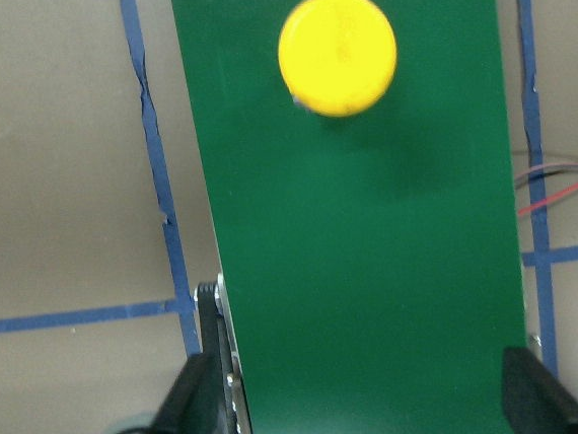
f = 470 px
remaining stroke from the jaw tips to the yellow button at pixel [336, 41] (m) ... 0.04
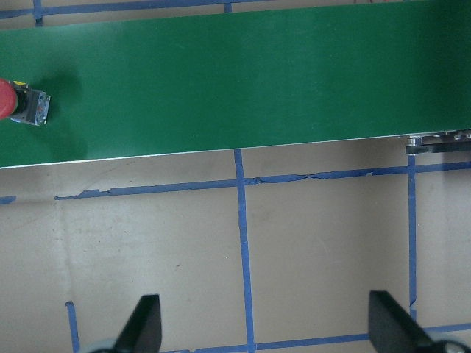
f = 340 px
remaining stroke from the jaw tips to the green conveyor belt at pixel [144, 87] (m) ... 0.24
